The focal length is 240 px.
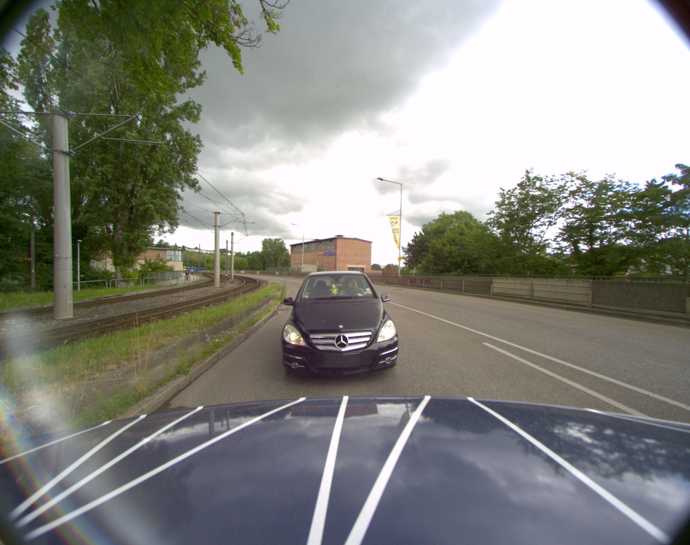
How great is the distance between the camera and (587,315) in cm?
774

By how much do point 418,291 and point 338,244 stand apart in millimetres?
37425

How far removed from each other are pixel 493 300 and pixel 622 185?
1078 centimetres

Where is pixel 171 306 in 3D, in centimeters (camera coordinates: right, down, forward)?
(-878, 156, 1215)

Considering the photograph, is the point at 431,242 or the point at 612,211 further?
the point at 431,242

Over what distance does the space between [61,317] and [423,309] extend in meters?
12.7

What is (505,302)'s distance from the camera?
429 inches

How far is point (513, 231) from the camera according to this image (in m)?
18.6

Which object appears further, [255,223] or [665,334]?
[255,223]

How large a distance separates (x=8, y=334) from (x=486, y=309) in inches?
590

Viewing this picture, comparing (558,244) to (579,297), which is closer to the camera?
(579,297)

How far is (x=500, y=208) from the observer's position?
56.1 ft

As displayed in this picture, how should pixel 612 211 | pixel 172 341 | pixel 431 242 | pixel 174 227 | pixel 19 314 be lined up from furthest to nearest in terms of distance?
1. pixel 431 242
2. pixel 174 227
3. pixel 612 211
4. pixel 19 314
5. pixel 172 341

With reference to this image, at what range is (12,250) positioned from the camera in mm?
17571

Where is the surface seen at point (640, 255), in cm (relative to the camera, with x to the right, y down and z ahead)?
(1641, -112, 1352)

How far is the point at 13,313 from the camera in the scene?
9.61m

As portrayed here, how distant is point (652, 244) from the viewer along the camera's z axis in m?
11.3

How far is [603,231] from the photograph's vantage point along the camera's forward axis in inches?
552

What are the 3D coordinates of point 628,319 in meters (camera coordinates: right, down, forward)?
(8.01, 1.25, 6.89)

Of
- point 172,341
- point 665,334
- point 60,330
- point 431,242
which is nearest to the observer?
point 172,341

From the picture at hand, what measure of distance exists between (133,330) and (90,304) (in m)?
8.54

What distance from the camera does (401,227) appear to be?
2464 centimetres

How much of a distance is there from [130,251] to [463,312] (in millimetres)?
26523
